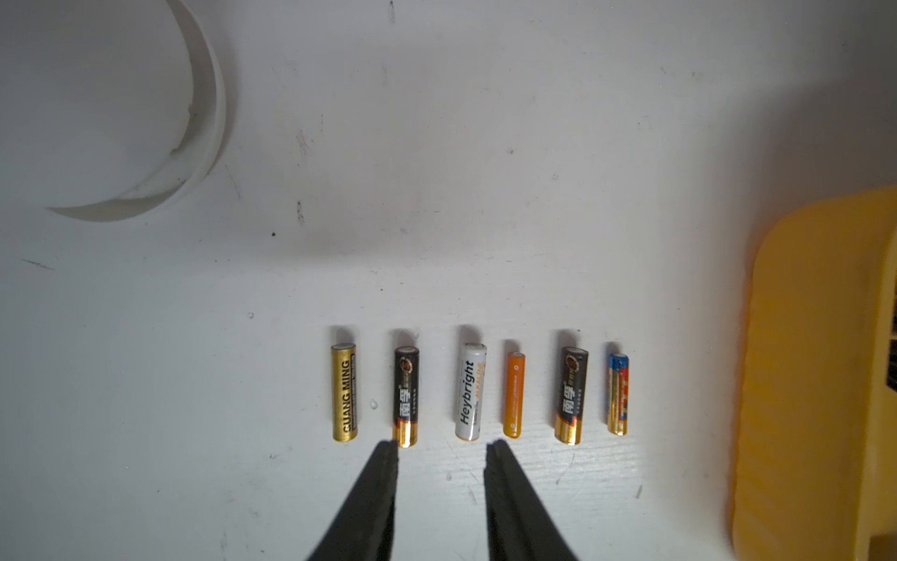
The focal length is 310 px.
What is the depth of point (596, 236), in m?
0.184
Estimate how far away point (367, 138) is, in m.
0.177
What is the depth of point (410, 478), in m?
0.185
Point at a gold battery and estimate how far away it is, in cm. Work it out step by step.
Pixel: (341, 351)
Endpoints: (343, 343), (345, 441)
Apparent size = sqrt((345 - 343)^2 + (441 - 343)^2) = 98 px
Physical size ≈ 5.1 cm
Depth = focal length * physical size / apparent size = 310 * 5.1 / 98 = 16.1 cm
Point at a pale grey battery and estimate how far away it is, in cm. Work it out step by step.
Pixel: (471, 369)
Endpoints: (465, 440), (474, 344)
Apparent size = sqrt((474 - 465)^2 + (440 - 344)^2) = 96 px
Physical size ≈ 5.0 cm
Depth = focal length * physical size / apparent size = 310 * 5.0 / 96 = 16.1 cm
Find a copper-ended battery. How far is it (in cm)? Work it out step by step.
Pixel: (574, 357)
Endpoints: (567, 443), (575, 347)
Apparent size = sqrt((575 - 567)^2 + (443 - 347)^2) = 96 px
Physical size ≈ 5.1 cm
Depth = focal length * physical size / apparent size = 310 * 5.1 / 96 = 16.5 cm
